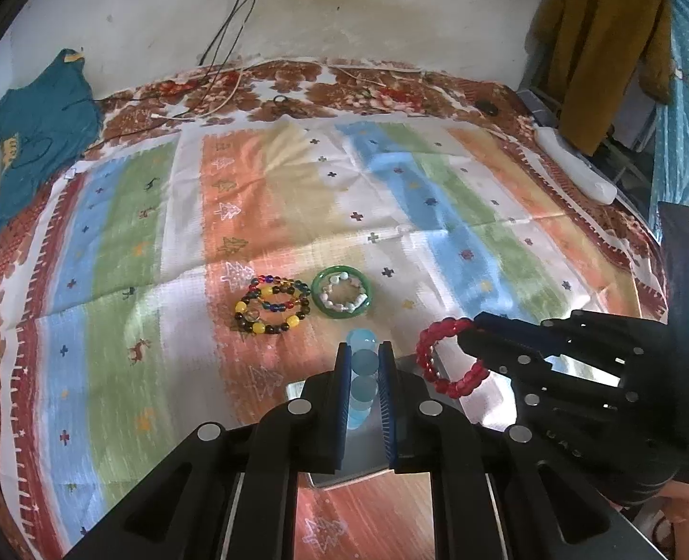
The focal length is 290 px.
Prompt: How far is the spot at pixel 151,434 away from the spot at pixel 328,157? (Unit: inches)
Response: 20.8

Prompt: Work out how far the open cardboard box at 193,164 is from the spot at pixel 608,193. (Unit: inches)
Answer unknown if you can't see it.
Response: unknown

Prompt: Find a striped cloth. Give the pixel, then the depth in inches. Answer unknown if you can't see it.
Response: 273,196, 17.6 inches

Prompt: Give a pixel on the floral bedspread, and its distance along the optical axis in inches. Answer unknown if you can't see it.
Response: 359,91, 29.8 inches

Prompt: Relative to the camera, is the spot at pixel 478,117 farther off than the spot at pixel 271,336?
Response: Yes

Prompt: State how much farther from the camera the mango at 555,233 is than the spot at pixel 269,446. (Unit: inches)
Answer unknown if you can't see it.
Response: unknown

